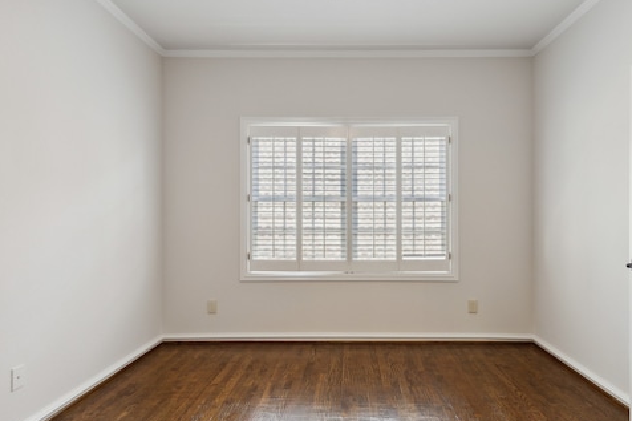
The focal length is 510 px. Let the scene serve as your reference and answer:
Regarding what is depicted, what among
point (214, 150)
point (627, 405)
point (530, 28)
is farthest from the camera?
point (214, 150)

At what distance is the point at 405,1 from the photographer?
3.66m

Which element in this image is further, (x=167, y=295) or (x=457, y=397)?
(x=167, y=295)

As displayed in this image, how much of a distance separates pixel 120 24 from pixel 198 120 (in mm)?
1116

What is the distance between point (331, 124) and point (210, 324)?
220cm

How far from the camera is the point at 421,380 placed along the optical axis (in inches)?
143

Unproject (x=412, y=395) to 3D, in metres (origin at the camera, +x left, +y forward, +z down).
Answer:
(-0.64, 3.35, 1.22)

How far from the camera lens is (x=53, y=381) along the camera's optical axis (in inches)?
124

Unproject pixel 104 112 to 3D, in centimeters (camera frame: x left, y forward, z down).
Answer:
(152, 380, -71)

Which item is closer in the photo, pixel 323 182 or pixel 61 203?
pixel 61 203

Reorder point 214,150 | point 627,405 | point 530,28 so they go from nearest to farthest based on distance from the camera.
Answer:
point 627,405
point 530,28
point 214,150

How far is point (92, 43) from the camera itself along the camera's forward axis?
3.63 metres

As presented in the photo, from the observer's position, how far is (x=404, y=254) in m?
4.80

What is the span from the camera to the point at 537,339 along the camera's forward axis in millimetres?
4600

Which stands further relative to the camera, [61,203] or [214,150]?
[214,150]

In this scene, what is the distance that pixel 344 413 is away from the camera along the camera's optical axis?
305cm

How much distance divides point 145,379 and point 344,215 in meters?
2.17

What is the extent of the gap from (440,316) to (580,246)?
1.49 meters

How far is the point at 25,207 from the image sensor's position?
114 inches

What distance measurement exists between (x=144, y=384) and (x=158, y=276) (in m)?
1.30

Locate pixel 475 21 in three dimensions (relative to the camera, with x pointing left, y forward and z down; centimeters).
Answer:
(-128, 403, -150)

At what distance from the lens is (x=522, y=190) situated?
15.5 ft

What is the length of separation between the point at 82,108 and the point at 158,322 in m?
2.17
